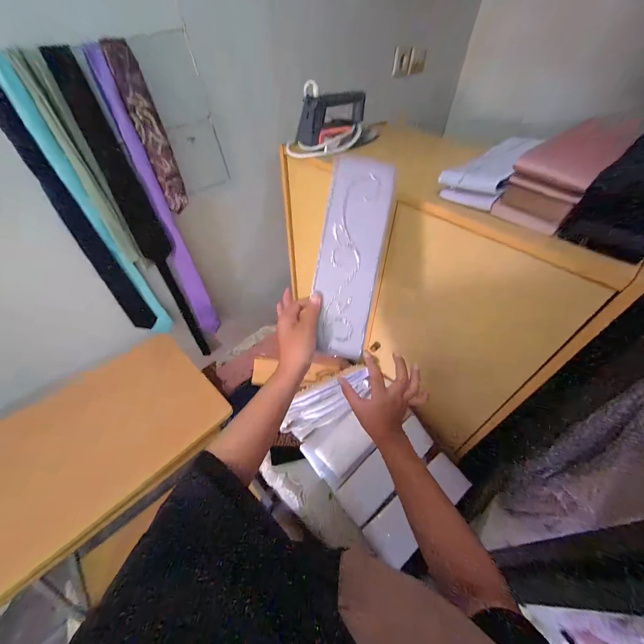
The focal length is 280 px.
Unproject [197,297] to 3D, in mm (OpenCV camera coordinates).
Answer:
(-490, -97, 1092)

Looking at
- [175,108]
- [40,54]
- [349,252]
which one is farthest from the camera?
[175,108]

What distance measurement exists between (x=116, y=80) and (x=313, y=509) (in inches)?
42.33

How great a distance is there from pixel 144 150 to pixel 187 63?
0.234 metres

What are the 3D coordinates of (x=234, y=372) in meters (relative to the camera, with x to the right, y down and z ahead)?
(-0.299, 0.172, 0.945)

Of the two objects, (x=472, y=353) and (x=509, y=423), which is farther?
(x=472, y=353)

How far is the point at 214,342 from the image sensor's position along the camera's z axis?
4.126 feet

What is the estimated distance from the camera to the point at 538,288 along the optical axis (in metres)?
0.595

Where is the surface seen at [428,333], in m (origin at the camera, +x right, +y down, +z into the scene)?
(0.306, 0.032, 0.799)

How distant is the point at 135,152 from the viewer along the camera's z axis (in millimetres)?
720

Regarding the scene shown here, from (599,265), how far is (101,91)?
99.3cm

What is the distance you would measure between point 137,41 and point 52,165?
0.335m

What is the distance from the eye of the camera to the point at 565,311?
1.809 ft

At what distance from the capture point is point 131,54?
0.599 meters

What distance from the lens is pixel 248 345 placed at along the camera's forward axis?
1038mm

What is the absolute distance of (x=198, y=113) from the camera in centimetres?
76.4

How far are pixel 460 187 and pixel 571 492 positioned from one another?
0.560 metres

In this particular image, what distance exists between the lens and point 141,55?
607 mm

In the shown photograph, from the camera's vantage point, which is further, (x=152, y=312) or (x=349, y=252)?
(x=152, y=312)

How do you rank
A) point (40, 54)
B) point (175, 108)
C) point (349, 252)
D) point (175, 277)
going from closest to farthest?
point (349, 252), point (40, 54), point (175, 108), point (175, 277)

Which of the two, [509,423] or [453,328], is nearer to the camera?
[509,423]

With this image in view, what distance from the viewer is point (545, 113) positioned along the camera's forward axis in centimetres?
62.8

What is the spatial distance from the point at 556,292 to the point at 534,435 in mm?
297
